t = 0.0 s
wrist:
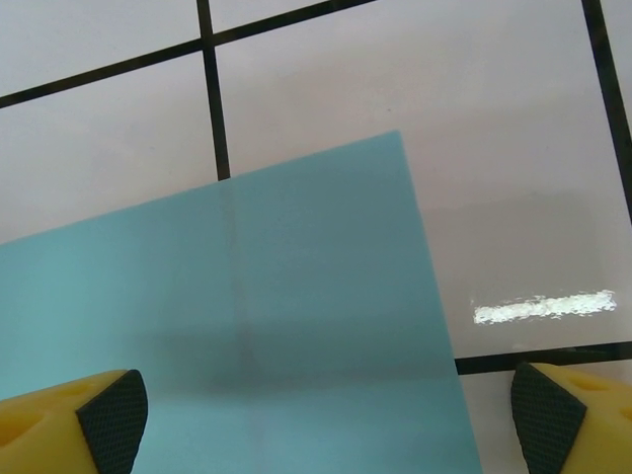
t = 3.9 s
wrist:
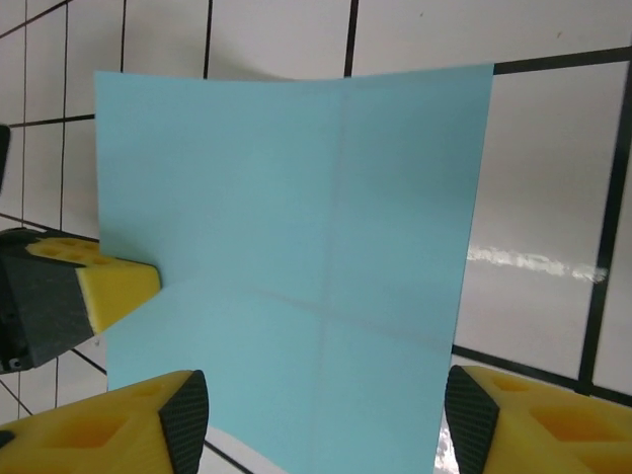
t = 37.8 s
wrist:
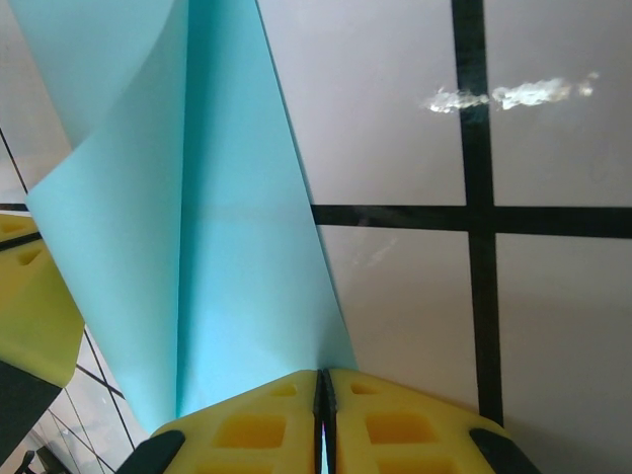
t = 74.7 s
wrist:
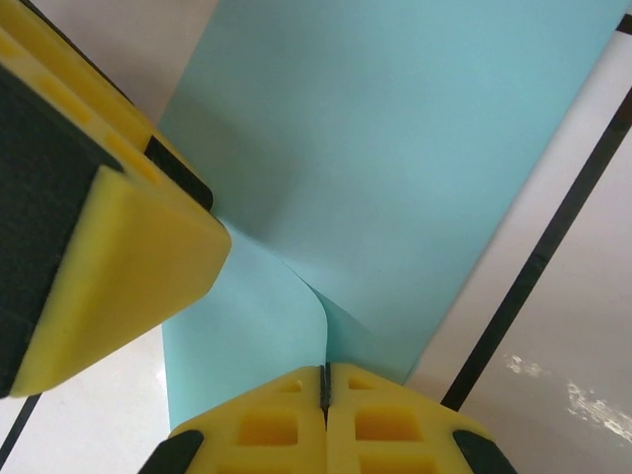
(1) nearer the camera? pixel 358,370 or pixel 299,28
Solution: pixel 358,370
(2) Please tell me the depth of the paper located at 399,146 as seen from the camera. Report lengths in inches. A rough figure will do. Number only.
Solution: 4
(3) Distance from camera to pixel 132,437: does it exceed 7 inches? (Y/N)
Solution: N
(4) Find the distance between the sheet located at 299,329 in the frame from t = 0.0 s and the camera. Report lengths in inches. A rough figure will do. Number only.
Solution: 4
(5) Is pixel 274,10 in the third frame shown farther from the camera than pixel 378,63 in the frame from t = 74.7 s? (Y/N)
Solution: N
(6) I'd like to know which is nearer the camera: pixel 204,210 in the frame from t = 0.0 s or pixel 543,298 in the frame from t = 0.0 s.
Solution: pixel 543,298 in the frame from t = 0.0 s
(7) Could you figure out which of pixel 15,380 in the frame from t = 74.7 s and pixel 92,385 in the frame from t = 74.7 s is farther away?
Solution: pixel 92,385 in the frame from t = 74.7 s
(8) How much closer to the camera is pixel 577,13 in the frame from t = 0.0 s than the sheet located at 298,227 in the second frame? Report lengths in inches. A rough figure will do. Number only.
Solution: 4
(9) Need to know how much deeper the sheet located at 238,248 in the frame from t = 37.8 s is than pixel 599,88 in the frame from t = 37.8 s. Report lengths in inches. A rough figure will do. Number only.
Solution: 2
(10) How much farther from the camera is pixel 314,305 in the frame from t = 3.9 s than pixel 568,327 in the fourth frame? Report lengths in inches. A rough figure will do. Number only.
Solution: 4
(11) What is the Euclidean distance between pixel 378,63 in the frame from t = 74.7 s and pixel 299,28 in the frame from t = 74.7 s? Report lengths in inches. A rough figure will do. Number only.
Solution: 1
